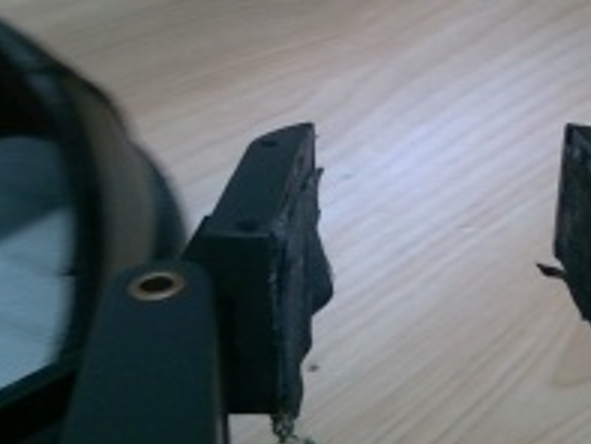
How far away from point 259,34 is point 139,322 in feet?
0.625

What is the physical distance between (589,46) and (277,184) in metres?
0.221

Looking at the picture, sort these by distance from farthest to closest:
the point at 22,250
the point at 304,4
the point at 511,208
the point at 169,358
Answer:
the point at 304,4 > the point at 511,208 > the point at 22,250 > the point at 169,358

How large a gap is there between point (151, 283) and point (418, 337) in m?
0.144

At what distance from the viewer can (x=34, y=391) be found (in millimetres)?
73

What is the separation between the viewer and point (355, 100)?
23.7 cm

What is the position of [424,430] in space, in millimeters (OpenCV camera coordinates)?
(39, 62, 197)

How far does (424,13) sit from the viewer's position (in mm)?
255

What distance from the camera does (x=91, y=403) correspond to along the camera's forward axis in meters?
0.060

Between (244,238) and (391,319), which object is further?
(391,319)

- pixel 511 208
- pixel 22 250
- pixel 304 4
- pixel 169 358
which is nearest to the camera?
pixel 169 358

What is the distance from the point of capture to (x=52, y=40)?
23.3cm

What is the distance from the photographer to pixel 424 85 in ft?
0.795

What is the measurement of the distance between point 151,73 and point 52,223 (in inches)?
2.44

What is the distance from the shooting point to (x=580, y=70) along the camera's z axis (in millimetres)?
252

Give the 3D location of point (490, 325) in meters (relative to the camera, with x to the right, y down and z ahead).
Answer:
(0.064, 0.034, 0.211)

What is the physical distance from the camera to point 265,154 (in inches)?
3.97

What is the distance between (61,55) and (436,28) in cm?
14.0

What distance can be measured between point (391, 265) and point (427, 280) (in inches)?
0.51

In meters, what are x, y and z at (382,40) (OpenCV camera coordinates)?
(0.034, -0.071, 0.248)

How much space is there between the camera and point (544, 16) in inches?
10.28

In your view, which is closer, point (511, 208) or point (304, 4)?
point (511, 208)

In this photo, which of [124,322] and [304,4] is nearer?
[124,322]
